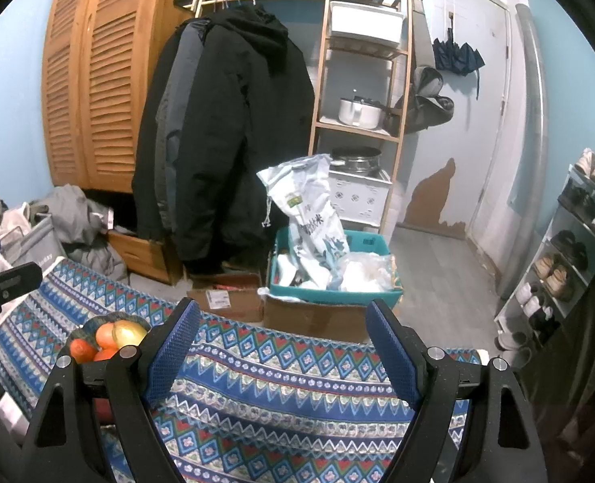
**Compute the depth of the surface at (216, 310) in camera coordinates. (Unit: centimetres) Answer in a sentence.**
The depth is 82.0 cm.

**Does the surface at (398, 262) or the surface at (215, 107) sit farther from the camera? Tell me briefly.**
Looks like the surface at (398, 262).

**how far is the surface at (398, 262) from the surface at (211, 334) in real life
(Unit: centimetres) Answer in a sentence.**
They're about 121.4 cm apart.

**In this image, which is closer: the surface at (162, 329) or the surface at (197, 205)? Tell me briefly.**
The surface at (162, 329), by the look of it.

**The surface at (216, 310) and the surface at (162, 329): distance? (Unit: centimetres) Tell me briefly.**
Roughly 80.1 cm in a straight line.

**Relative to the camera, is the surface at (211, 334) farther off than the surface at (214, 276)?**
no

